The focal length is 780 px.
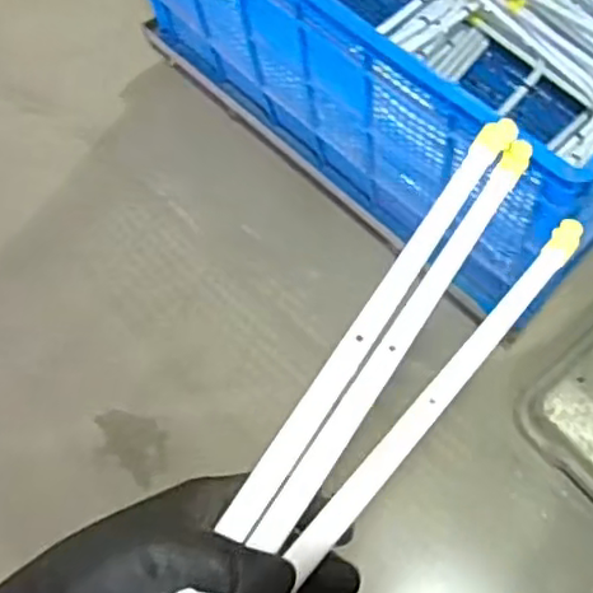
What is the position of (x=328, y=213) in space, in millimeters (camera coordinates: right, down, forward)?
(69, -170, 1556)

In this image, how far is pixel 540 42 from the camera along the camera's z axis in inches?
60.73

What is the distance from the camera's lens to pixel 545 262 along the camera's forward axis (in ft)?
1.852

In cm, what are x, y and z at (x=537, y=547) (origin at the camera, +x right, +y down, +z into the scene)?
(44.2, 45.3, 141.2)

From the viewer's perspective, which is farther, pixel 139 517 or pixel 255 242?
pixel 255 242

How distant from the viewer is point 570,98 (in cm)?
156.7

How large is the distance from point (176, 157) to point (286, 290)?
0.412 meters

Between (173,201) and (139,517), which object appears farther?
(173,201)

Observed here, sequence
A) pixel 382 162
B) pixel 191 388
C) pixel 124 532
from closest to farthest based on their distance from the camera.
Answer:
pixel 124 532
pixel 382 162
pixel 191 388

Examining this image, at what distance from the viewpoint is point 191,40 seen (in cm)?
166.6

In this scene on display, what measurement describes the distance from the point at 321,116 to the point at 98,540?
109.3cm

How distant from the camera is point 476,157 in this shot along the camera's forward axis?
0.539 meters

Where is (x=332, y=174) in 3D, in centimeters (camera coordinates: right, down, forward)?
(7.6, -24.5, 154.1)

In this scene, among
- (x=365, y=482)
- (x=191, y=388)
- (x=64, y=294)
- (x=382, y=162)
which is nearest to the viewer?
(x=365, y=482)

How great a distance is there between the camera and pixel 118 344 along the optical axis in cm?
161.9

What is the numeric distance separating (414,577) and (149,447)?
529 millimetres

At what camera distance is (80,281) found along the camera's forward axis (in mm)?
1692

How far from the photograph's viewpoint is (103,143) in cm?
179.7

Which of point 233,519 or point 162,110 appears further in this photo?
point 162,110

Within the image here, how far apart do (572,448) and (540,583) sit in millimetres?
250

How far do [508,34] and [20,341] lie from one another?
3.821 ft

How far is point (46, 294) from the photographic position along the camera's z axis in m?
1.702

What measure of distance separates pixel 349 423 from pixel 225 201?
125.2 centimetres
